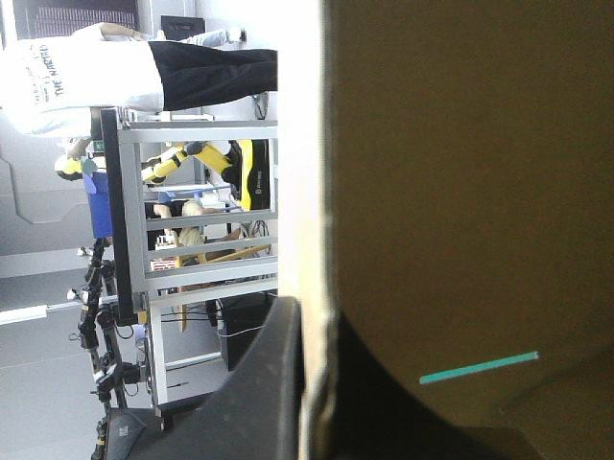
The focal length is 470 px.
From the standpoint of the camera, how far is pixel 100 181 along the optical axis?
1.926 m

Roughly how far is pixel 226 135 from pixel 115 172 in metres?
0.405

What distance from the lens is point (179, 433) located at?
0.212 ft

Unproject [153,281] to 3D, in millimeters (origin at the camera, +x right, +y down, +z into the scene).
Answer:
(-515, 259, 1644)

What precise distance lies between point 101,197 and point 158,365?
2.302ft

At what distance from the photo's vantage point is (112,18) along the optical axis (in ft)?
14.204

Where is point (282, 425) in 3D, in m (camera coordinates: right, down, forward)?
(-0.003, 0.030, 0.066)

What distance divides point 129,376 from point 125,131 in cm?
113.8

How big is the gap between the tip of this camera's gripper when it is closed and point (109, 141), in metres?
1.492

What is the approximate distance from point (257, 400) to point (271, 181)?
2.604 meters

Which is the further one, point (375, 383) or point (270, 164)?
point (270, 164)

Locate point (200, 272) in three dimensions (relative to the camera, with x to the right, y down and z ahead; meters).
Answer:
(-0.370, 0.241, 1.719)

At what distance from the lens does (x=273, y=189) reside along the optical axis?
8.693 ft

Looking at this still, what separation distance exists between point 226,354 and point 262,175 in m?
1.208

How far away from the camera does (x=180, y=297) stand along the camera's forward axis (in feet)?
5.696

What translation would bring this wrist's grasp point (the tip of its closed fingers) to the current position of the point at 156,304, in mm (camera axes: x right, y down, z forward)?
(-522, 318, 1576)

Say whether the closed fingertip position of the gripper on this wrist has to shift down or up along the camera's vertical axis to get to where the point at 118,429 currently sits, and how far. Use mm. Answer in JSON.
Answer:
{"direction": "down", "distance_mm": 652}

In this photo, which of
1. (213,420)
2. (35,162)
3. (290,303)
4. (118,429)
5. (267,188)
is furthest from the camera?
(35,162)

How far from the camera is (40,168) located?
431.8 cm

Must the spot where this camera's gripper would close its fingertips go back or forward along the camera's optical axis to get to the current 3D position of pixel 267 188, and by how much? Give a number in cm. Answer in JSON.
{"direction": "forward", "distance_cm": 278.3}

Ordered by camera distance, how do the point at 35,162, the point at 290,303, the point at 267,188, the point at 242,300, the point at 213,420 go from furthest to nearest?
the point at 35,162 → the point at 267,188 → the point at 242,300 → the point at 290,303 → the point at 213,420

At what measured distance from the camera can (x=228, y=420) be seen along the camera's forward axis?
68 mm

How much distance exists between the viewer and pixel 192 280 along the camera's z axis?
171.3cm

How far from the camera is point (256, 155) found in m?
2.853

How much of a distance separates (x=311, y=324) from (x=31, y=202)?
193.45 inches

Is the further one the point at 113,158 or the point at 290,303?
the point at 113,158

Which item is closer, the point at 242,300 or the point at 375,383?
the point at 375,383
